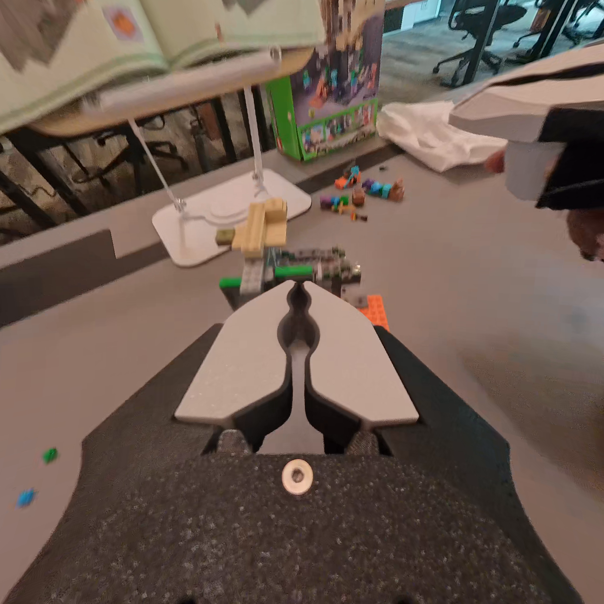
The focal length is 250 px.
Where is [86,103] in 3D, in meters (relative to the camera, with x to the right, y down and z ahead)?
(-0.196, -0.181, 0.230)

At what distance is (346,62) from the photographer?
0.42 meters

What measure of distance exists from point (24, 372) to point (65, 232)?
0.26 metres

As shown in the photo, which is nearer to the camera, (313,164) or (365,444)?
(365,444)

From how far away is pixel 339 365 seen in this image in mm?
79

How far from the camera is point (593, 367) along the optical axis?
21.9cm

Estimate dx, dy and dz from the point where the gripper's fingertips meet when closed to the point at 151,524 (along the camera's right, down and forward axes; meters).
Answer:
(-0.024, 0.046, -0.101)

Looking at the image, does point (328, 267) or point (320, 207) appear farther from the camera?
point (320, 207)

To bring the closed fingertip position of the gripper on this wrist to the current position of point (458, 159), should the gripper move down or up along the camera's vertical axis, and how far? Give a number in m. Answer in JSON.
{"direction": "up", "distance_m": 0.209}

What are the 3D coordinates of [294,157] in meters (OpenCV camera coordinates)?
(-0.014, -0.278, 0.487)

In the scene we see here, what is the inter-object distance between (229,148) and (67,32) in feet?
6.04

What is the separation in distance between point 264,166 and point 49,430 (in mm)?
487

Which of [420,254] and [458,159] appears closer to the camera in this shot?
[420,254]

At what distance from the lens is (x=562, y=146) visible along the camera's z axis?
122 millimetres

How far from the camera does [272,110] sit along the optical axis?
470 mm

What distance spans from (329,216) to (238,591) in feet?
1.27

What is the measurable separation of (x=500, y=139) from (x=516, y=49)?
455.4cm

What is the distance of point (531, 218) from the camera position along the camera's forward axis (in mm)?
337

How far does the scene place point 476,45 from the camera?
230.9 cm

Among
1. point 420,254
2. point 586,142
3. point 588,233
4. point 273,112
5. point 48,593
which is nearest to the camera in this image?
point 48,593

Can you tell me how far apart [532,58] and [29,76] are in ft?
14.73

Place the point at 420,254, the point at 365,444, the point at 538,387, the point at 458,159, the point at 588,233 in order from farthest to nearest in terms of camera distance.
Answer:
1. the point at 458,159
2. the point at 420,254
3. the point at 538,387
4. the point at 588,233
5. the point at 365,444

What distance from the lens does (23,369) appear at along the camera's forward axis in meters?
0.27

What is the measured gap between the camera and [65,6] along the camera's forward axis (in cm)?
19.8

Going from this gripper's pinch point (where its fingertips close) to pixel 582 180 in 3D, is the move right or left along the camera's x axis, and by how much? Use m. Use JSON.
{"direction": "right", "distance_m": 0.136}

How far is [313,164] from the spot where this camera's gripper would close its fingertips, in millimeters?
421

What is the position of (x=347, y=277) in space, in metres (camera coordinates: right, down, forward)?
(0.038, -0.020, 0.213)
